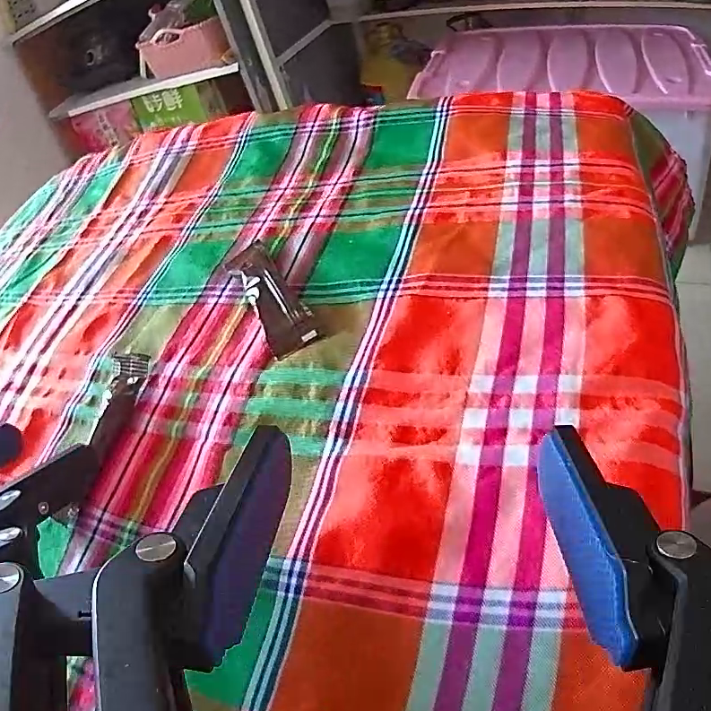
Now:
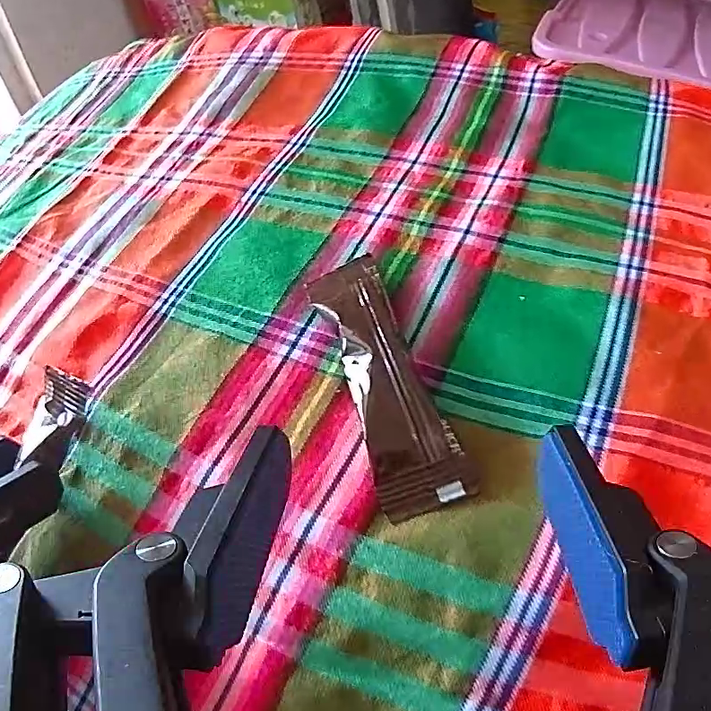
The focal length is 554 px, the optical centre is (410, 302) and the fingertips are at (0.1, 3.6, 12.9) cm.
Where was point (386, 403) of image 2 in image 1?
[271, 306]
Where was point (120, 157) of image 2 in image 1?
[92, 231]
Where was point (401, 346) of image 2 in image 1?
[280, 280]
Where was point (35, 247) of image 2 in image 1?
[42, 296]
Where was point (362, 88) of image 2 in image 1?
[250, 153]
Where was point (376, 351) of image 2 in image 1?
[265, 283]
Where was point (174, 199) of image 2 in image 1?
[136, 245]
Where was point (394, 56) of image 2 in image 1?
[268, 127]
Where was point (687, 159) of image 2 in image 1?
[460, 140]
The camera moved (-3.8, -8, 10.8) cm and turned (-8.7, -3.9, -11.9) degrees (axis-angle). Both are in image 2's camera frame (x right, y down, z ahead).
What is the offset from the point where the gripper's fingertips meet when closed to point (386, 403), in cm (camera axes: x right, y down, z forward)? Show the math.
Same point in image 1: (271, 306)
Lens distortion: small
Without the rotation = (271, 306) rotated by (8.7, 3.9, 11.9) degrees = (319, 197)
Parallax in y = 197 - 403 = -206 px
Pixels from centre = 197 - 302 = -105 px
Depth = (focal length * move down - pixels from centre * move ahead) / parallax = (554 * (-8) - (-105) * 10.8) / (-206) = (-4432 - (-1134)) / (-206) = -3298 / (-206) = 16.0 cm
Right of the camera = (x - centre x) * depth / focal length = (386 - 410) * 16.0 / 554 = -0.7 cm
Down from the camera = (y - centre y) * depth / focal length = (403 - 302) * 16.0 / 554 = 2.9 cm
Offset = (right, down, depth) - fingertips = (-0.7, 2.9, 16.0) - (0.1, 3.6, 12.9) = (-0.8, -0.7, 3.1) cm
If I closed now, would that point be between the fingertips? no
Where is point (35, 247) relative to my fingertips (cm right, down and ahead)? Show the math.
Same point in image 1: (42, 296)
Lens distortion: too large to triangulate
Depth ≈ 23.9 cm
Right of the camera ≈ -19.5 cm
Down from the camera ≈ -2.9 cm
Offset = (right, down, depth) - fingertips = (-19.5, -2.9, 23.9) - (0.1, 3.6, 12.9) = (-19.6, -6.5, 11.0) cm
If I closed now, would that point be between the fingertips? no
